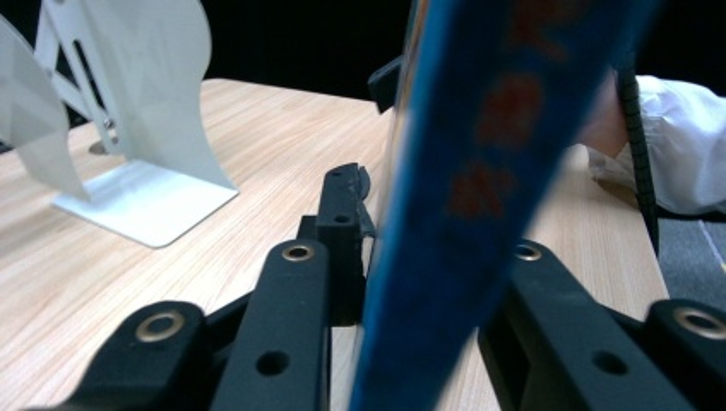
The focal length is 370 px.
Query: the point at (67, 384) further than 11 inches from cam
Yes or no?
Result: no
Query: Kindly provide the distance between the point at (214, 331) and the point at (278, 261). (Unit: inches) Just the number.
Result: 0.7
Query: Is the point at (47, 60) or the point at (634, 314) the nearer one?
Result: point at (634, 314)
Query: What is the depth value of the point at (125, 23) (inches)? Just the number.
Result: 11.2
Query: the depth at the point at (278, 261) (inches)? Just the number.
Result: 2.9
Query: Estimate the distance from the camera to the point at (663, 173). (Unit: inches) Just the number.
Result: 12.5
